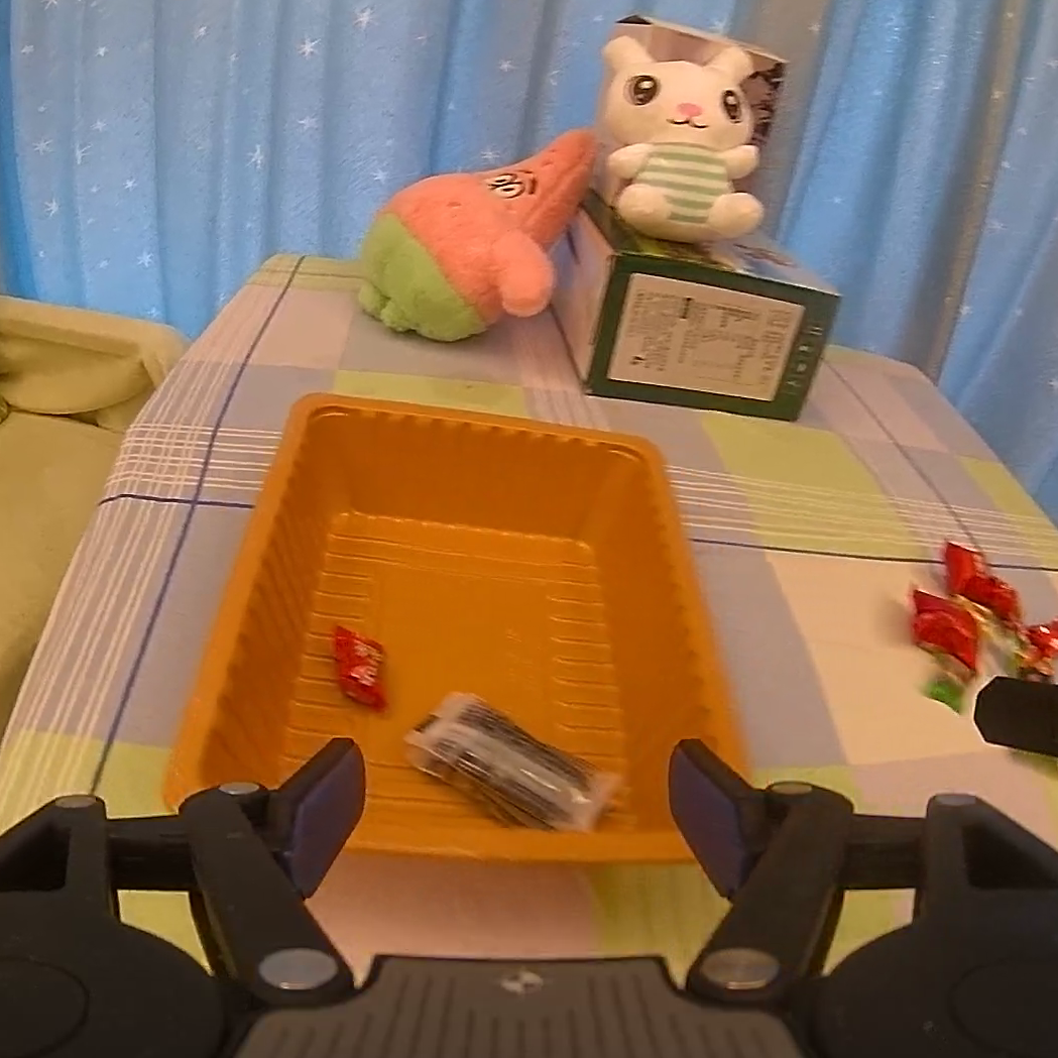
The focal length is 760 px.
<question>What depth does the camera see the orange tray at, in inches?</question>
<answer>17.5 inches</answer>
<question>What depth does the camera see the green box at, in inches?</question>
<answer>22.8 inches</answer>
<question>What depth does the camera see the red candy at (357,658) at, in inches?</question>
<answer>13.7 inches</answer>
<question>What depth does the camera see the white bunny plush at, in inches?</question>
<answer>20.1 inches</answer>
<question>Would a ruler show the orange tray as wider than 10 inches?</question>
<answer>No</answer>
